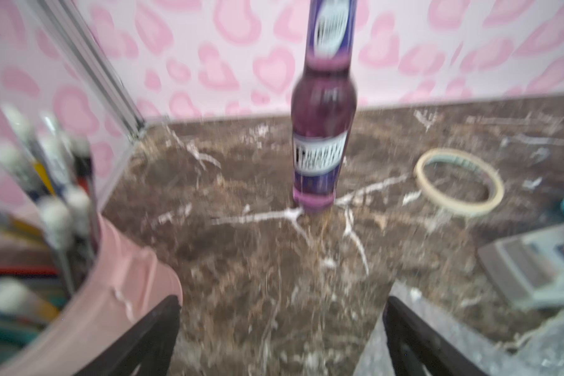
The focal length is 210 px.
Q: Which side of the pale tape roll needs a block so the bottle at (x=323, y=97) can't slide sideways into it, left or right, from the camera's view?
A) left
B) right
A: A)
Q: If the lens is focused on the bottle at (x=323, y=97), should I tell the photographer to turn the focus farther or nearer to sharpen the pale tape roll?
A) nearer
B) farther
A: B)
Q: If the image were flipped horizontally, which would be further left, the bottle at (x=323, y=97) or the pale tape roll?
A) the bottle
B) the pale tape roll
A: B)
